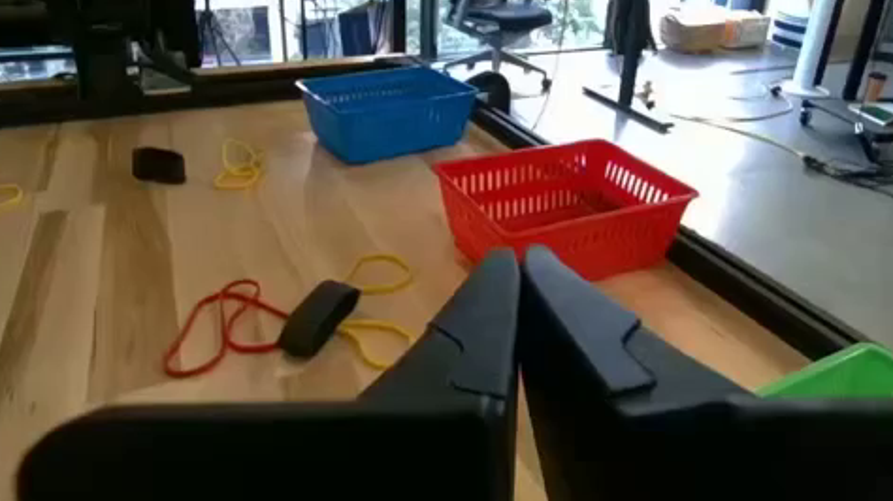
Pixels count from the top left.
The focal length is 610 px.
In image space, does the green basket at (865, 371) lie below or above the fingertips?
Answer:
below
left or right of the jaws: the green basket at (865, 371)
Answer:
right
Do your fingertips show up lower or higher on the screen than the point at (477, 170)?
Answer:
lower
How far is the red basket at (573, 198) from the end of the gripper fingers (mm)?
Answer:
393
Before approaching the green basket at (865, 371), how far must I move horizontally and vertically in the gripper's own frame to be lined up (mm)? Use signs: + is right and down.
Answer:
[162, 118]
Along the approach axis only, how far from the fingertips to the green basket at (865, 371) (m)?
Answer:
0.118
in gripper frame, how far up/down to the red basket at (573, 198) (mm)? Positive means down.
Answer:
141
